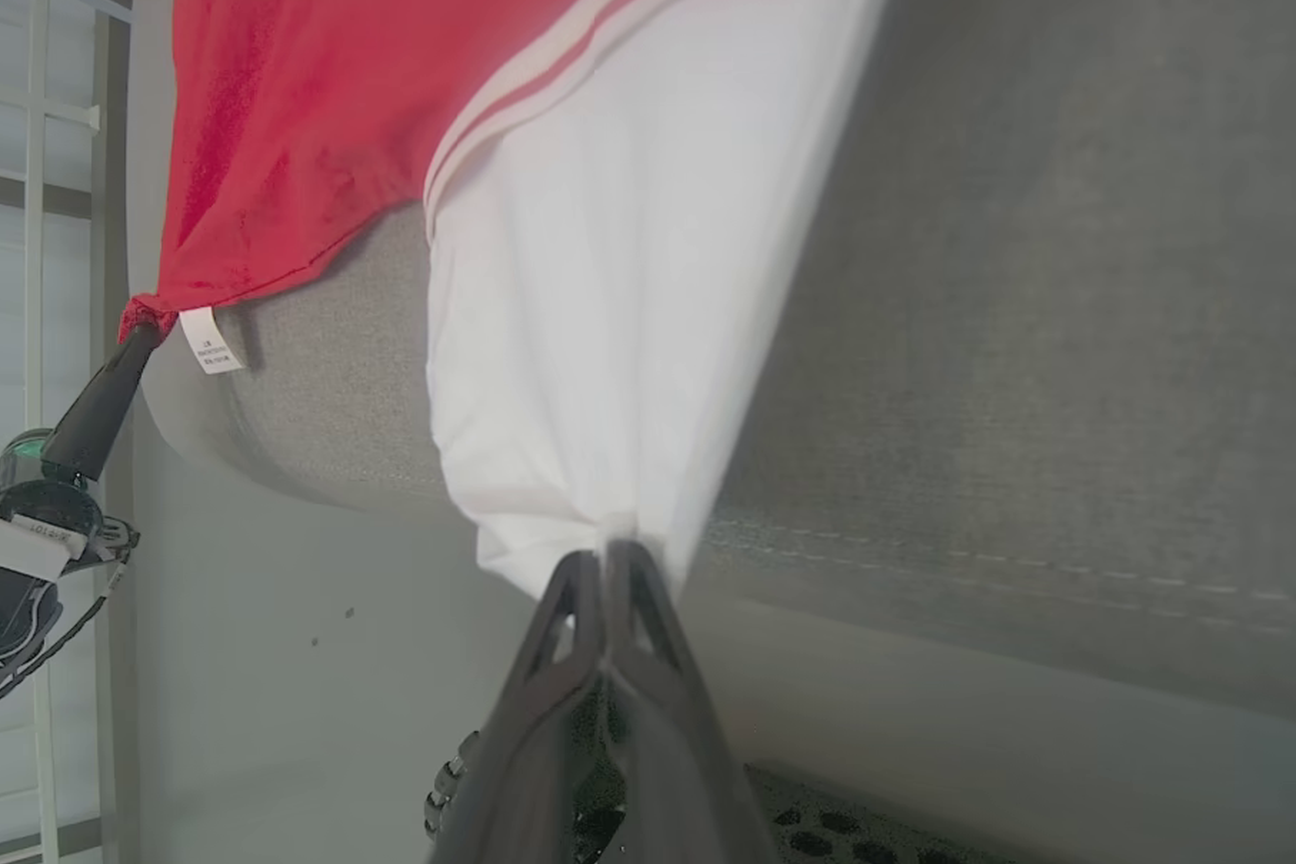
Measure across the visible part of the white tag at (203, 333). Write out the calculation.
Physical size ≈ 3.0 cm
Edge pixels: (190, 311), (225, 370)
Size in the image = √((225 - 190)² + (370 - 311)²) = 69 px
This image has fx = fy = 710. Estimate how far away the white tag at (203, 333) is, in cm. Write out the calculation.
Depth = focal length · physical size / size in the image = 710 · 3.0 / 69 = 30.9 cm
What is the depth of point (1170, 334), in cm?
9.2
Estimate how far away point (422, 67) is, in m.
0.19
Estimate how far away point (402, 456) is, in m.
0.25
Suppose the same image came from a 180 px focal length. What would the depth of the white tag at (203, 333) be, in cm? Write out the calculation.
Depth = focal length · physical size / size in the image = 180 · 3.0 / 69 = 7.8 cm
